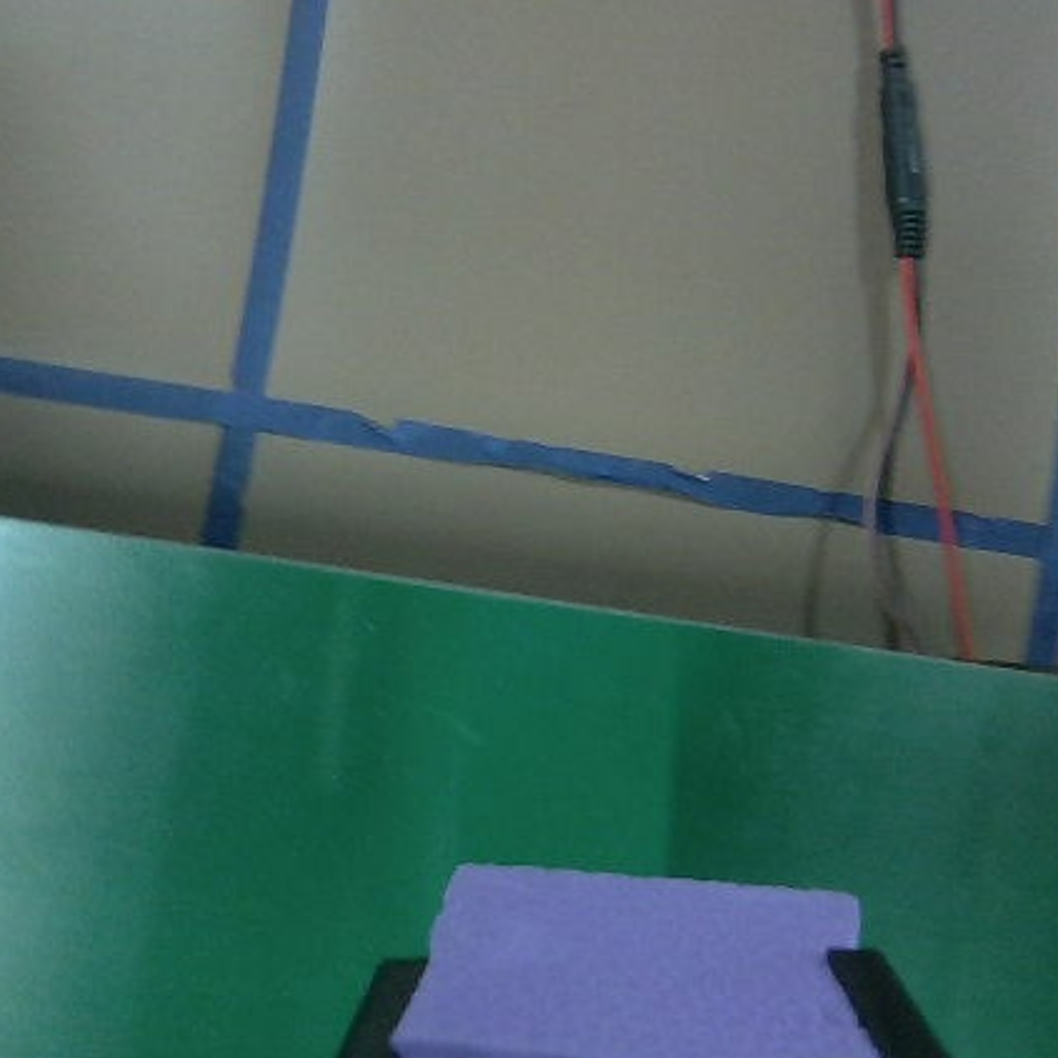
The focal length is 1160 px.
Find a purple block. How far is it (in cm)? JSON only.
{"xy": [614, 1034], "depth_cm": 13.2}
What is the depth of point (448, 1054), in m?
0.129
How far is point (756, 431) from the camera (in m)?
0.334
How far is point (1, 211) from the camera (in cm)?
31.6
